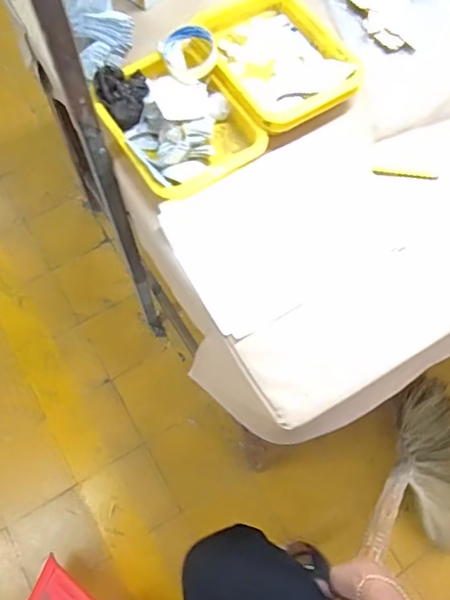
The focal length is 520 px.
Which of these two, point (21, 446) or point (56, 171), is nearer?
point (21, 446)

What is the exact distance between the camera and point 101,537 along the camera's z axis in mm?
1298

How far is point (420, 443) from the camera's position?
1.338m

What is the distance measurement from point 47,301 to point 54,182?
0.421 metres

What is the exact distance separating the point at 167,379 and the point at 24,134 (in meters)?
0.999

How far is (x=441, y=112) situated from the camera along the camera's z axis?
85.7 cm

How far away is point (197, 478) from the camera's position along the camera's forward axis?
4.351 ft

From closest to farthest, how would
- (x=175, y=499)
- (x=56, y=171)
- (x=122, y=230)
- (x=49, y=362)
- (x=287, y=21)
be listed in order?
(x=287, y=21) < (x=122, y=230) < (x=175, y=499) < (x=49, y=362) < (x=56, y=171)

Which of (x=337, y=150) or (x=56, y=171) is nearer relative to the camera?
(x=337, y=150)

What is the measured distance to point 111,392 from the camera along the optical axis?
1442mm

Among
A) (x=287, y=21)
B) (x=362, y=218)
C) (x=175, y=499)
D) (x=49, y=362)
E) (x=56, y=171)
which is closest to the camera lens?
(x=362, y=218)

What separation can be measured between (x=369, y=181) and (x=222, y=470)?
0.832 m

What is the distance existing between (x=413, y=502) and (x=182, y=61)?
3.642ft

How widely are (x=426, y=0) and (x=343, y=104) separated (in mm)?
285

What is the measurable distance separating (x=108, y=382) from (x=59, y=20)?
1.045 m

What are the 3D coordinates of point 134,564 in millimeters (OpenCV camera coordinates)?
(-222, 649, 1269)

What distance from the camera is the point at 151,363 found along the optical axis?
1.468 meters

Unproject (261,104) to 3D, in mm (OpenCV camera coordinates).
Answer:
(56, -303, 810)

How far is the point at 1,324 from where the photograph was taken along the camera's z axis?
1.515 metres

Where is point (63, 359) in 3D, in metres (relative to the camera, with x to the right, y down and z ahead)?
(-0.465, 0.173, 1.492)

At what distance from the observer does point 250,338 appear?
70.3 centimetres

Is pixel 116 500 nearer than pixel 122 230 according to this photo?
No

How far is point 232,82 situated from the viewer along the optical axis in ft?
2.644
